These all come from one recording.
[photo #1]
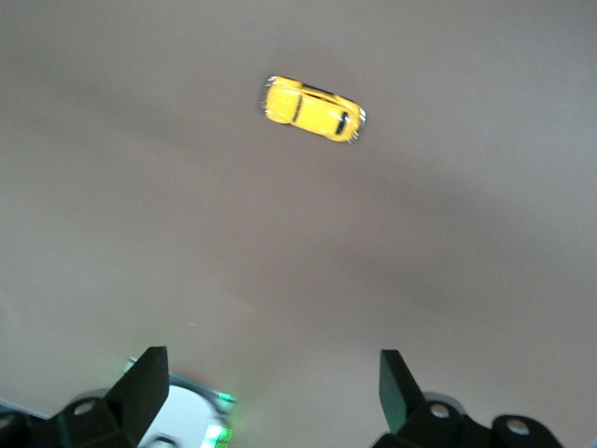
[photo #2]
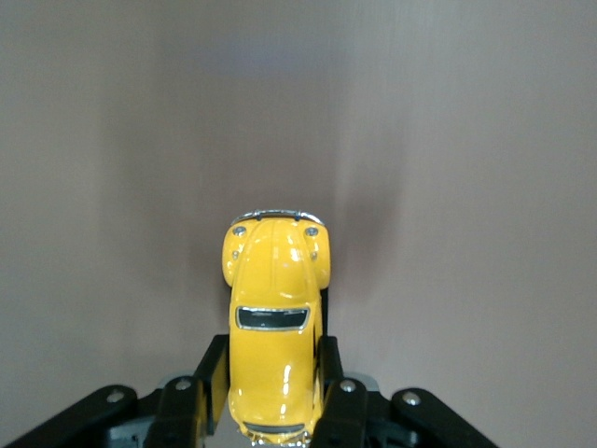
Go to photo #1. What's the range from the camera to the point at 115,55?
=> Its depth is about 40 cm.
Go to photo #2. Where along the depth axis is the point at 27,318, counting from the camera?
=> 18 cm or so.
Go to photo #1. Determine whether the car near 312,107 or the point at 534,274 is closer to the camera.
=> The nearer one is the car near 312,107.
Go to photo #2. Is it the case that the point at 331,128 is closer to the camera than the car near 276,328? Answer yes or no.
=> no
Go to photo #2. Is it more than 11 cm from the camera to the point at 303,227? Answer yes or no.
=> yes
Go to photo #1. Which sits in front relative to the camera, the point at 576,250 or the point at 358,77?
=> It's the point at 358,77.
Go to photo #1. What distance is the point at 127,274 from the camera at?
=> It's 53 cm away.
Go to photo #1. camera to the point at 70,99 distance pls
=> I'd estimate 43 cm.
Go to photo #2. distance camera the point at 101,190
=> Looks like 17 cm.
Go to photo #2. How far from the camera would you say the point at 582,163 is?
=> The depth is 16 cm.
